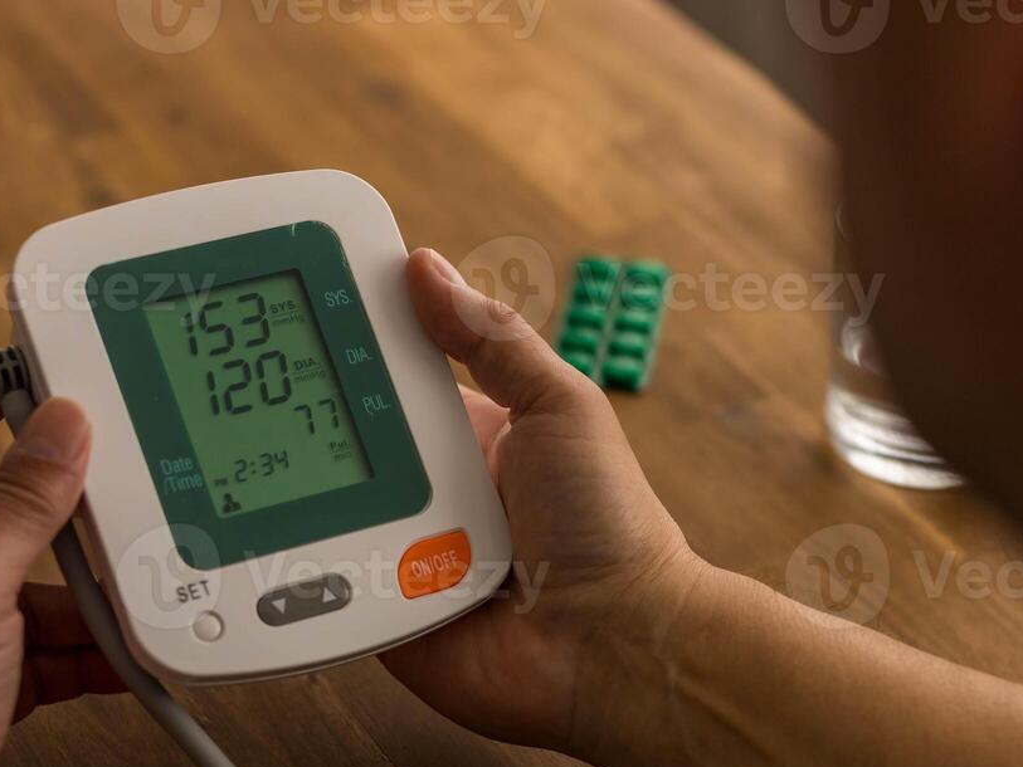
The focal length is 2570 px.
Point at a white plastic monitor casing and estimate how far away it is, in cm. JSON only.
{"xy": [136, 497], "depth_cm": 66.7}
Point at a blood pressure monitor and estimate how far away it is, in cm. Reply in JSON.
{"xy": [262, 428], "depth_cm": 68.9}
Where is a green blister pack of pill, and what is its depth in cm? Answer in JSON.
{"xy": [614, 322], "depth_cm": 85.0}
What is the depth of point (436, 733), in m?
0.716
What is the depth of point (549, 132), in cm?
95.2
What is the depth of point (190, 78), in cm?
96.5
